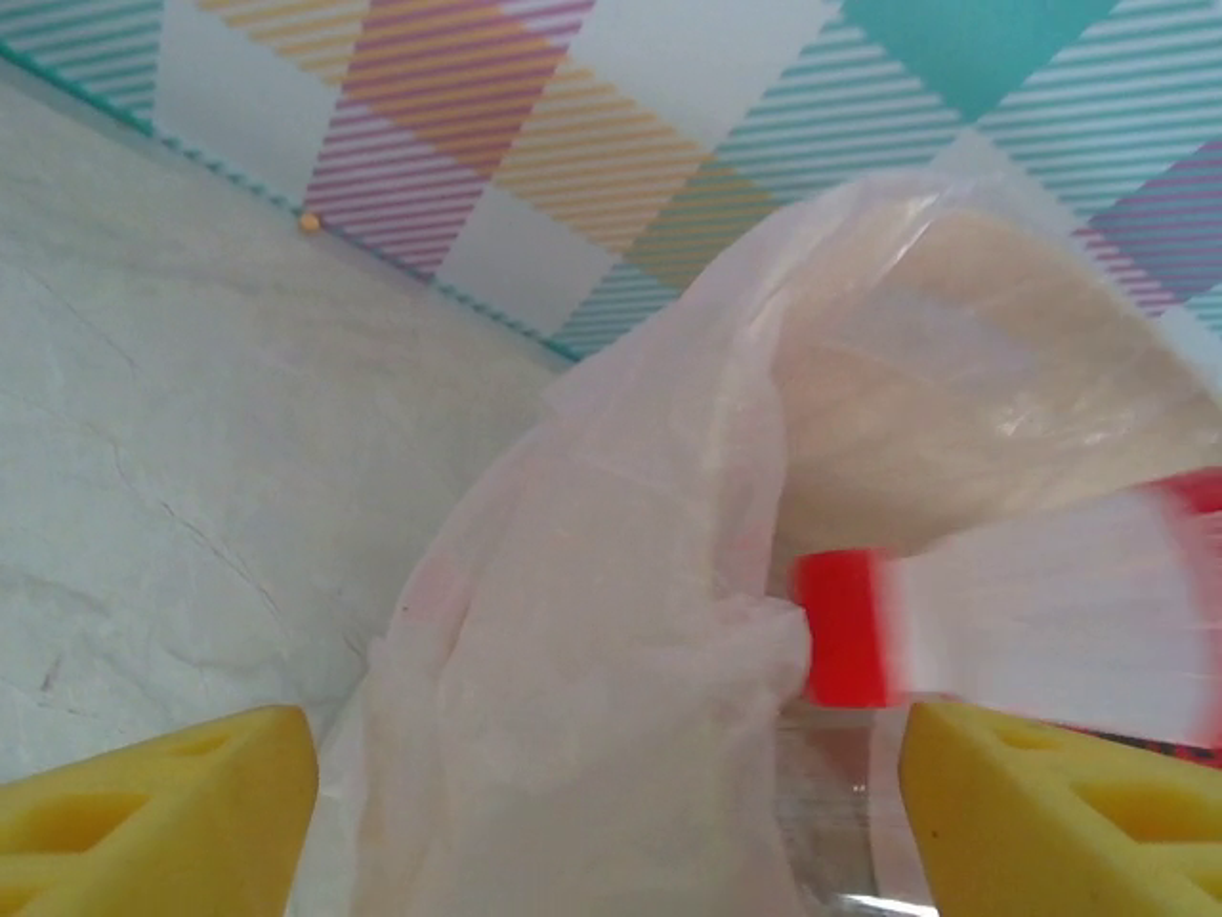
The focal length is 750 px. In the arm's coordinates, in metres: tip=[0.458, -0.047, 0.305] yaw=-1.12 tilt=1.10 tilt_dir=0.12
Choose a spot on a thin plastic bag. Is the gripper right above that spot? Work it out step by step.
Thin plastic bag: pixel (888, 371)
Spot straight below the gripper: (606, 744)
Offset right in the image ≈ 0.117 m
Offset up in the image ≈ 0.122 m
Image right, in the arm's axes = (cos(yaw), sin(yaw)) = (cos(-1.12), sin(-1.12)) = (0.436, -0.900)
Image up, in the arm's axes = (-sin(yaw), cos(yaw)) = (0.900, 0.436)
Move = offset right × image right + offset up × image up = 0.117 × (0.436, -0.900) + 0.122 × (0.900, 0.436) = (0.161, -0.052) m
New position = tip + move = (0.458, -0.047) + (0.161, -0.052) = (0.619, -0.099) m
Distance to move = √(0.161² + (-0.052)²) = 0.169 m
Lined up (within 0.02 m)? 0.169 ≥ 0.02, so no
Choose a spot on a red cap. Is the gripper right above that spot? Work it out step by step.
Red cap: pixel (854, 648)
Spot straight below the gripper: (606, 744)
Offset right in the image ≈ 0.062 m
Offset up in the image ≈ 0.025 m
Image right, in the arm's axes = (cos(yaw), sin(yaw)) = (cos(-1.12), sin(-1.12)) = (0.436, -0.900)
Image up, in the arm's axes = (-sin(yaw), cos(yaw)) = (0.900, 0.436)
Move = offset right × image right + offset up × image up = 0.062 × (0.436, -0.900) + 0.025 × (0.900, 0.436) = (0.050, -0.045) m
New position = tip + move = (0.458, -0.047) + (0.050, -0.045) = (0.508, -0.092) m
Distance to move = √(0.050² + (-0.045)²) = 0.067 m
Lined up (within 0.02 m)? 0.067 ≥ 0.02, so no
